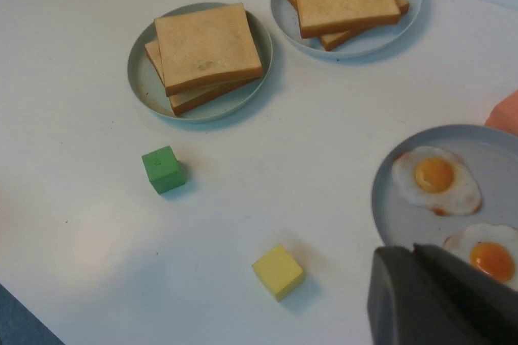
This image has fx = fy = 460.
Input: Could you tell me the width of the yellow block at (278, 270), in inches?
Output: Approximately 1.5 in
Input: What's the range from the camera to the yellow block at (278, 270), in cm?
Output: Approximately 42.8 cm
